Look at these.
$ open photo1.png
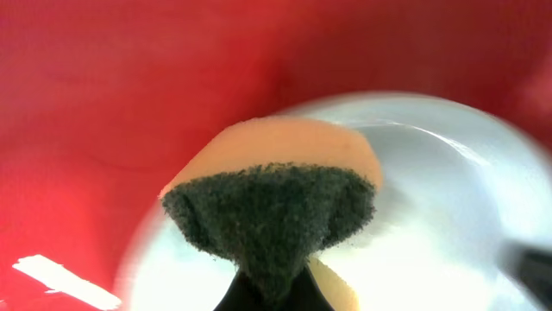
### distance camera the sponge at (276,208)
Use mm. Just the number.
67

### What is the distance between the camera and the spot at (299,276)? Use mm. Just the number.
71

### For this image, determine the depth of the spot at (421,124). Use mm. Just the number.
110

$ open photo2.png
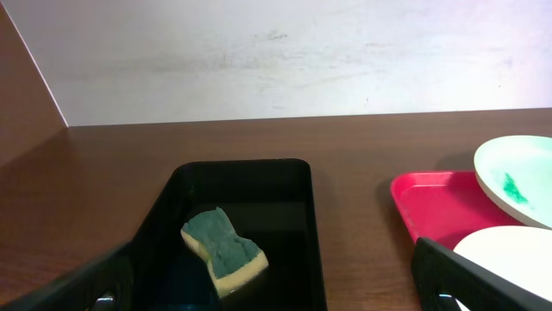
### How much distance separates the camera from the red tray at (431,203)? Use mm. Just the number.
355

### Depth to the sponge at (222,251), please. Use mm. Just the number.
274

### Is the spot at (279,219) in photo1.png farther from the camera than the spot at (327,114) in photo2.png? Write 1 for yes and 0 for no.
0

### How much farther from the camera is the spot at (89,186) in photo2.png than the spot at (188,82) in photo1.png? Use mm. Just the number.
338

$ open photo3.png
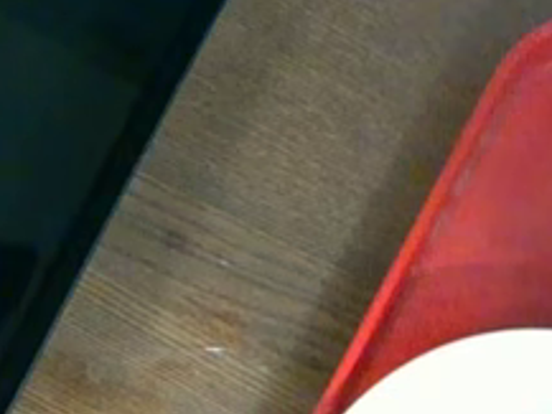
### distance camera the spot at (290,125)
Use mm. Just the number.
322

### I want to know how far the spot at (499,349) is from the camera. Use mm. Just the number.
322

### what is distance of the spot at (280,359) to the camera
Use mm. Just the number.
314

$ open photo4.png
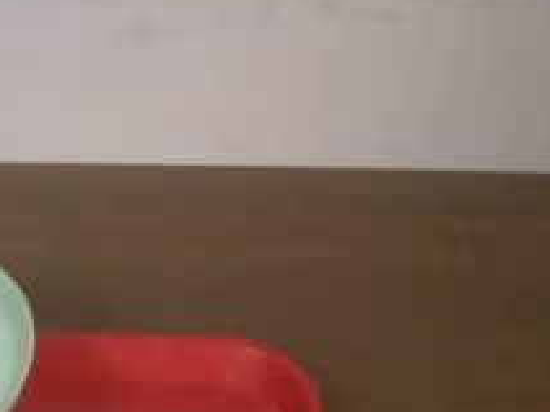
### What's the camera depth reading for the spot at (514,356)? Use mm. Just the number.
429

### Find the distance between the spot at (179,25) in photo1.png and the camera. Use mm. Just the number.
100

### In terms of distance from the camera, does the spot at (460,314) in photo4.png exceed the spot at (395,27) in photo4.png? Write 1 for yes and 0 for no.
0

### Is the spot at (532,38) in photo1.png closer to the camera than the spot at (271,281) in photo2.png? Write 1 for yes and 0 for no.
1

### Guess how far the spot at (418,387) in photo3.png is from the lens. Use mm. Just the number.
316

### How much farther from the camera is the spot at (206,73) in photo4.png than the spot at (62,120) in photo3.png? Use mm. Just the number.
311

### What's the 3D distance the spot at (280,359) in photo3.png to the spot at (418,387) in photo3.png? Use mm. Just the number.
50

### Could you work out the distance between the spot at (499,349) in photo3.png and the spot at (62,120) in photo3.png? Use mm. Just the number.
179

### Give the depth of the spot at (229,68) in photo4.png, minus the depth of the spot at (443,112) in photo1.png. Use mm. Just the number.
496

